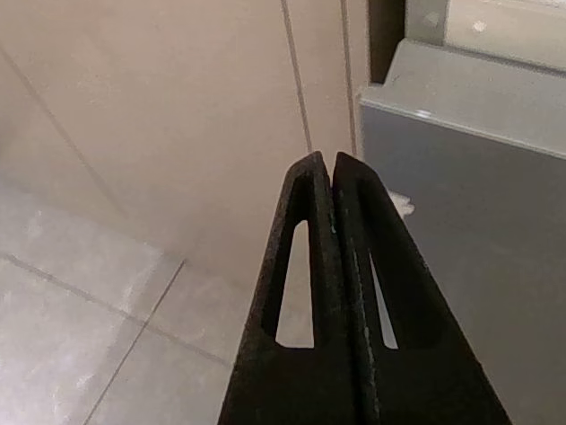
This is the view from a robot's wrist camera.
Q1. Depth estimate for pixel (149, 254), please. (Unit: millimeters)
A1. Depth: 1262 millimeters.

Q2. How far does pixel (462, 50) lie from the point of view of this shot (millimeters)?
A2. Close to 379 millimeters.

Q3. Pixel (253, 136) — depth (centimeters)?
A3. Its depth is about 64.8 centimeters.

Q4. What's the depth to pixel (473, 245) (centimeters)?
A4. The camera is 44.1 centimeters from pixel (473, 245).

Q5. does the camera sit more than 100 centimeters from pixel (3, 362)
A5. Yes.

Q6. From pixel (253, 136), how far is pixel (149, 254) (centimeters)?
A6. It comes to 68.8 centimeters.

